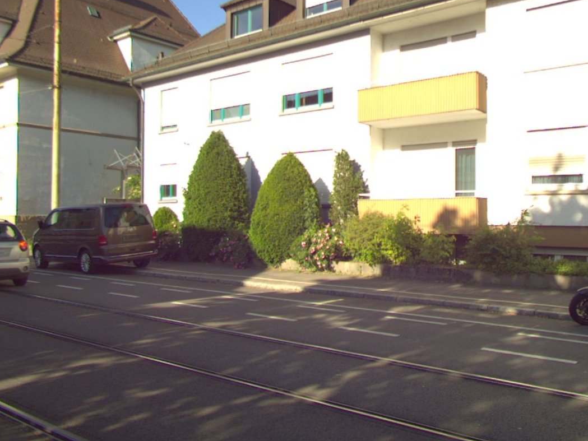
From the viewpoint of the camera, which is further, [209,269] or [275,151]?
[275,151]

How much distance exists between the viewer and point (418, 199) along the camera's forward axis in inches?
571

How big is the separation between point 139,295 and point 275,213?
17.7 feet

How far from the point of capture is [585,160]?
12.4m

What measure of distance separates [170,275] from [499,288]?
8649mm

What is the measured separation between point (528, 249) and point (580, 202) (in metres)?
1.92

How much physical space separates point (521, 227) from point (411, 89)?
15.6ft

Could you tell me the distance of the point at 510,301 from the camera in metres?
9.93

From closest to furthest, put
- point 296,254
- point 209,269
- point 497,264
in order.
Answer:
point 497,264 < point 296,254 < point 209,269

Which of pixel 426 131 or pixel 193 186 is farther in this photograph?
pixel 193 186

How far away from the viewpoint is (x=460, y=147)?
15.4 m

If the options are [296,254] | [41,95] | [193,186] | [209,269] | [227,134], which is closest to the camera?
[296,254]

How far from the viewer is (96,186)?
30.6 metres

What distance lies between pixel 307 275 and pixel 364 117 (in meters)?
4.64

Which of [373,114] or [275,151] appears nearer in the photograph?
[373,114]

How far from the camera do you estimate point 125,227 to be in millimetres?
16397

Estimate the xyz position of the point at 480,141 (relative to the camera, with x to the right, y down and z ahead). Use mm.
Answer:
(5075, -2078, 14764)

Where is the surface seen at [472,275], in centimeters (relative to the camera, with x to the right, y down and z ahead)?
(399, 120, 1222)

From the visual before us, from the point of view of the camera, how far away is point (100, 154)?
100ft

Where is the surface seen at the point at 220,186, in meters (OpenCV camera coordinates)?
(-2.31, -1.06, 17.99)

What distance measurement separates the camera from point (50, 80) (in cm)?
2863

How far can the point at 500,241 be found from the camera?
39.1ft

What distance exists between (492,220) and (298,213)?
5585 millimetres
